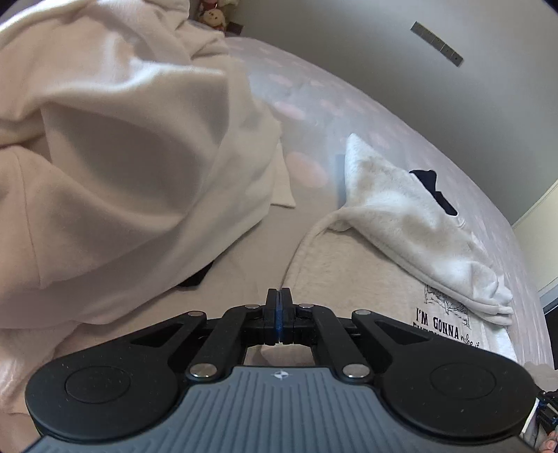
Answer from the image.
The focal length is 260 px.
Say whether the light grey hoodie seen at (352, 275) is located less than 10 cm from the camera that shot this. No
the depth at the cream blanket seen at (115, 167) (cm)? Approximately 10.2 cm
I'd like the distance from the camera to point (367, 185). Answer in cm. Approximately 36.2 cm
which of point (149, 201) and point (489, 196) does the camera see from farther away Point (489, 196)
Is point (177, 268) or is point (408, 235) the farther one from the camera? Point (408, 235)
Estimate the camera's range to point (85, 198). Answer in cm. Approximately 9.1 cm
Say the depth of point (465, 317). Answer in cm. Approximately 34.9 cm
